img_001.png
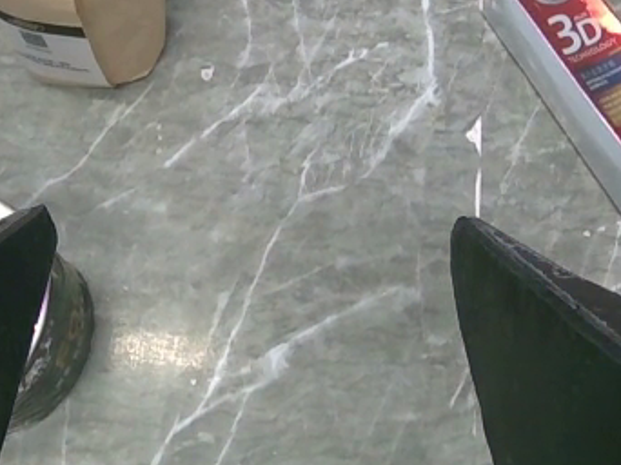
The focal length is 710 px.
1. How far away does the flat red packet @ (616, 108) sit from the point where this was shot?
0.429 m
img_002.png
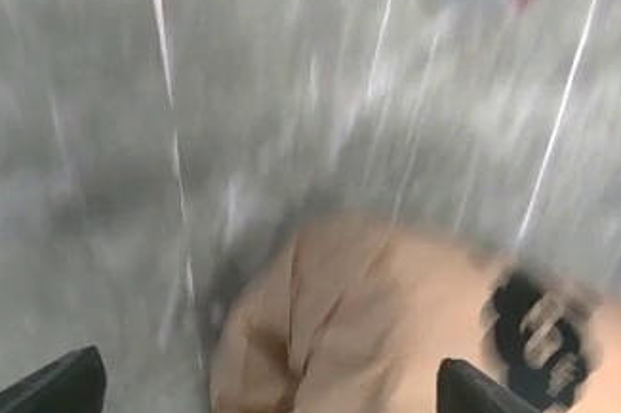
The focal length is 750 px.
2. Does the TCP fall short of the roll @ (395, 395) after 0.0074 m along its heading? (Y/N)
Y
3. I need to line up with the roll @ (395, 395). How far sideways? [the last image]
right by 0.031 m
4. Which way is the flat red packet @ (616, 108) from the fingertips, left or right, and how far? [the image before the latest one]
right by 0.209 m
